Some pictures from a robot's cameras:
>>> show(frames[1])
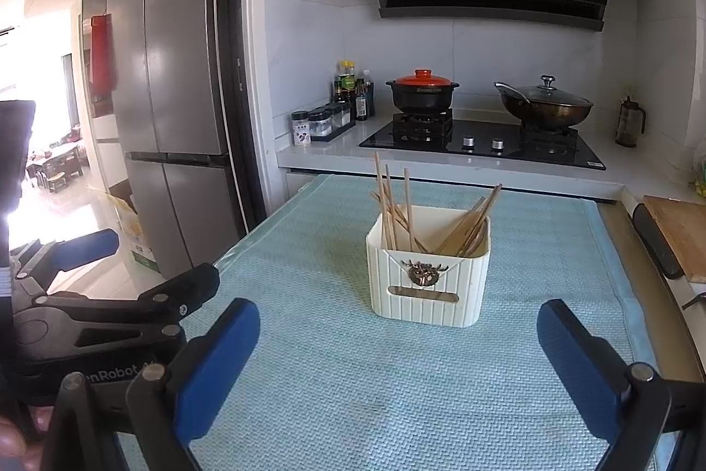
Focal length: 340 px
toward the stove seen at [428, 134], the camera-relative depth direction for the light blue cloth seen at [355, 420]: farther
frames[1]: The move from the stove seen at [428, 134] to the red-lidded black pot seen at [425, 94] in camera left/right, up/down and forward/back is 12 mm left, 126 mm up and 42 mm back.
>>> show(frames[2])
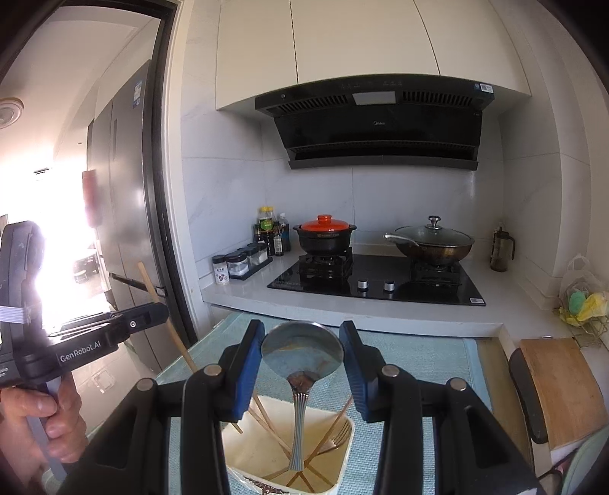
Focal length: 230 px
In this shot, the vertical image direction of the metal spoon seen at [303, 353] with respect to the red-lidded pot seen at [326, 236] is down.
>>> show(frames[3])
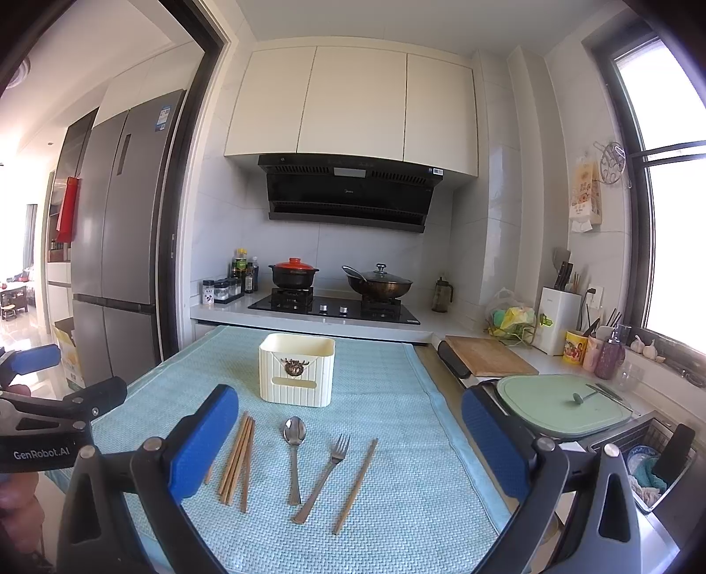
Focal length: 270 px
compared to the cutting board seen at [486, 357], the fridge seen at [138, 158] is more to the left in this shot.
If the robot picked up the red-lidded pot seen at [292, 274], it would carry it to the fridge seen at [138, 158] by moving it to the left in the frame.
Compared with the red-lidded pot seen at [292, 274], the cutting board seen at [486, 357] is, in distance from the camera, closer.
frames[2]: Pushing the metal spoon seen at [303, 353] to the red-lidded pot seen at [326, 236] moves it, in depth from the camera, farther
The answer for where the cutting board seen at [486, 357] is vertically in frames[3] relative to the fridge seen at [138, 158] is down.
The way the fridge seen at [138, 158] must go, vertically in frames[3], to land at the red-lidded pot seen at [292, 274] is down.
